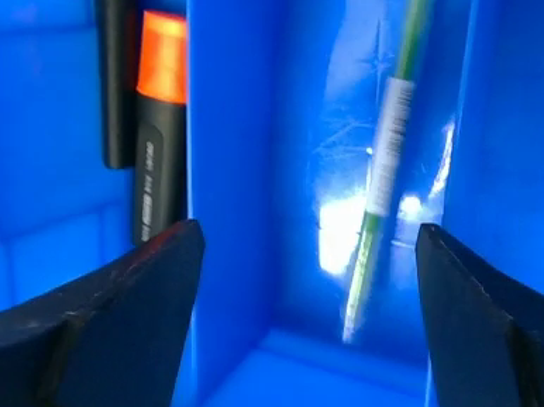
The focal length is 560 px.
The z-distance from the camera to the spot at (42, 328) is 8.2 centimeters.
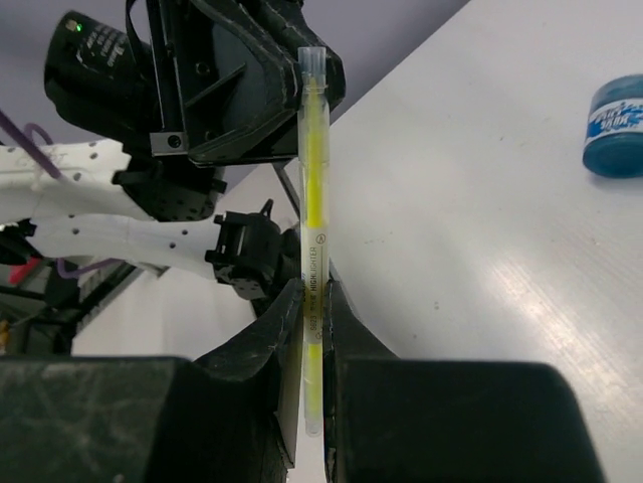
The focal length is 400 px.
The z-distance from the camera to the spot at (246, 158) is 18.3 centimeters.
